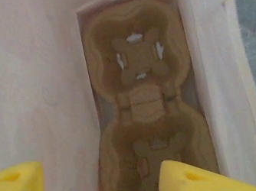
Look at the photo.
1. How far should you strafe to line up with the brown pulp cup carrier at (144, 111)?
For the brown pulp cup carrier at (144, 111): 0.043 metres right.
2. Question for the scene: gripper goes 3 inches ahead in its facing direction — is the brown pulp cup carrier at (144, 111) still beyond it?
yes
